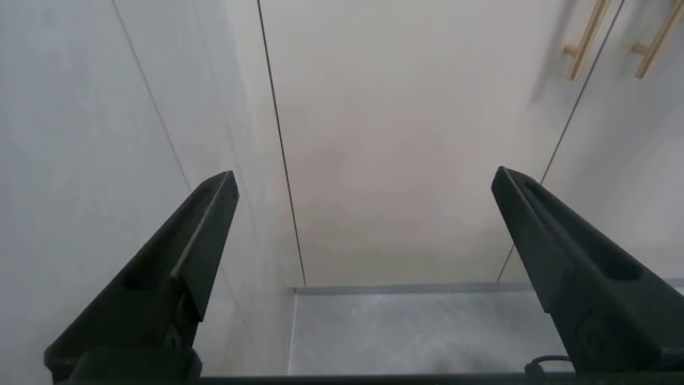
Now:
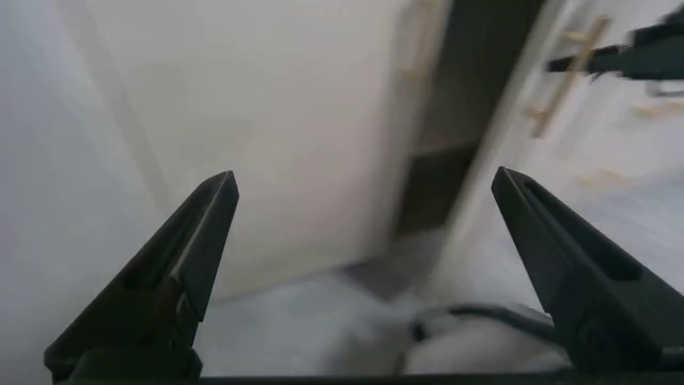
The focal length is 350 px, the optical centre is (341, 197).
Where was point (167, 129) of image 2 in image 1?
[301, 90]
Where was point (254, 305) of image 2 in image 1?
[341, 307]
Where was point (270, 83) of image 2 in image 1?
[408, 53]
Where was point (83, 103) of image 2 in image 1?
[238, 51]
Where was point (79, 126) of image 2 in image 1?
[230, 74]
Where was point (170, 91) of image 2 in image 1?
[312, 50]
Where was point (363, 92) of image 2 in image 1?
[507, 76]
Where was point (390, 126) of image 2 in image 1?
[530, 124]
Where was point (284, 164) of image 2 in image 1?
[405, 149]
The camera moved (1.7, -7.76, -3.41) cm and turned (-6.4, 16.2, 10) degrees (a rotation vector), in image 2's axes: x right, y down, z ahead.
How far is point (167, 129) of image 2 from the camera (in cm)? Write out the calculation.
In image 1: (301, 90)
Lens distortion: small
Corrected for the turn = (301, 90) rotated by (6.4, -16.2, -10) degrees = (166, 53)
Shift in y = 53 − 129 = -76 px
Pixels from centre = 53 − 197 = -144 px
Depth = (focal length × move down − pixels from centre × move ahead) ÷ shift = (350 × (-7.76) − (-144) × (-3.41)) ÷ (-76) = (-2716 − 491.04) ÷ (-76) = -3207.04 ÷ (-76) = 42.2 cm
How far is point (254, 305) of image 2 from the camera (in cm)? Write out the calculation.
In image 1: (341, 307)
Lens distortion: small
Corrected for the turn = (341, 307) rotated by (6.4, -16.2, -10) degrees = (257, 275)
Shift in y = 275 − 305 = -30 px
Pixels from centre = 275 − 197 = 78 px
Depth = (focal length × move down − pixels from centre × move ahead) ÷ shift = (350 × (-7.76) − 78 × (-3.41)) ÷ (-30) = (-2716 − (-265.98)) ÷ (-30) = -2450.02 ÷ (-30) = 81.7 cm
